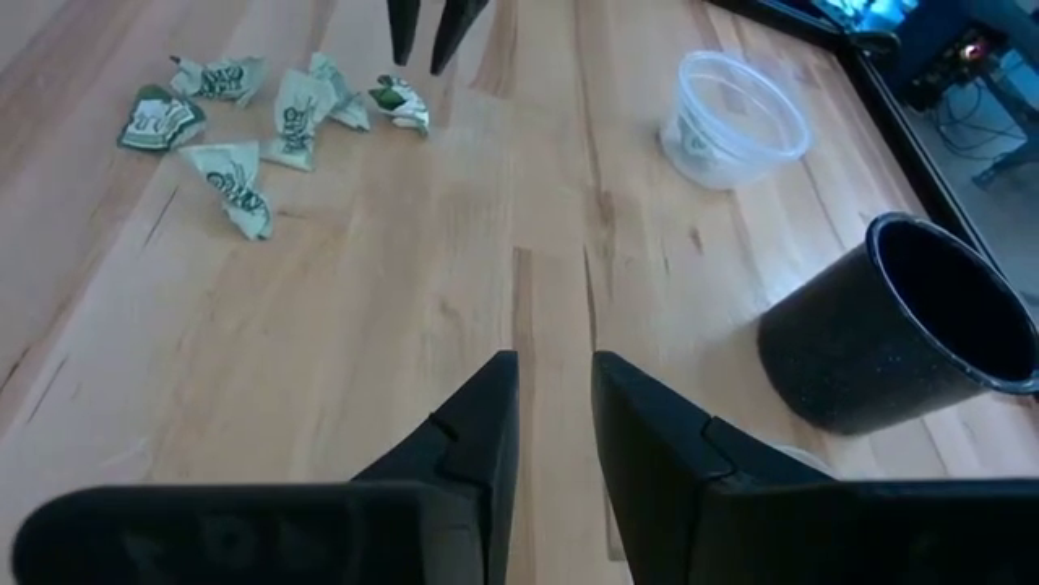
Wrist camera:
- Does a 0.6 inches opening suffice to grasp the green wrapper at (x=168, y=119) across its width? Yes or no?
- No
